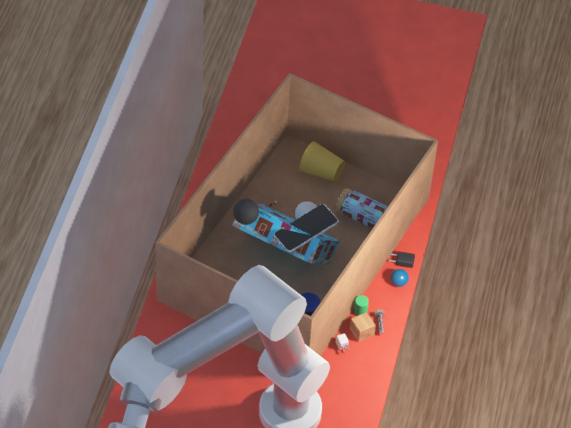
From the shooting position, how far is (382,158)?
183.02 inches

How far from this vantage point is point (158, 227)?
17.712 feet

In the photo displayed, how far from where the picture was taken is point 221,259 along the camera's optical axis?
453.3 centimetres

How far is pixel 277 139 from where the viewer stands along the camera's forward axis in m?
4.73

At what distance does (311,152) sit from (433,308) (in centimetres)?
83.0

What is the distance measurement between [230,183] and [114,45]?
1416 millimetres

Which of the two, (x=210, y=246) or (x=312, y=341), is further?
(x=210, y=246)

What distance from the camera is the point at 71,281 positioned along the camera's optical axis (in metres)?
4.49

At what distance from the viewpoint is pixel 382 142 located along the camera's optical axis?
4.61 metres

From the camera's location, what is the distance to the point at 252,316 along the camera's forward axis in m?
3.79

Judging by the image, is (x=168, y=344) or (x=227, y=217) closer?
(x=168, y=344)

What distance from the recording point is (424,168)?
4497 mm

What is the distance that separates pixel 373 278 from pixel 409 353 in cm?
72.4

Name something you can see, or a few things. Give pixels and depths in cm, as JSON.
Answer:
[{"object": "block", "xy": [362, 326], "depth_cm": 438.4}, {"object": "cylinder", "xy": [360, 305], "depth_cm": 441.5}]

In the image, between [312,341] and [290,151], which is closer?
[312,341]

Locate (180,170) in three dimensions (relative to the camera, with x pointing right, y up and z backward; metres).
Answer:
(-0.301, 0.124, -5.541)

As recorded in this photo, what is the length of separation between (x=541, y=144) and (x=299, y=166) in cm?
119.2

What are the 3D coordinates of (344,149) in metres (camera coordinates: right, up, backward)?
(0.145, 0.158, -4.701)
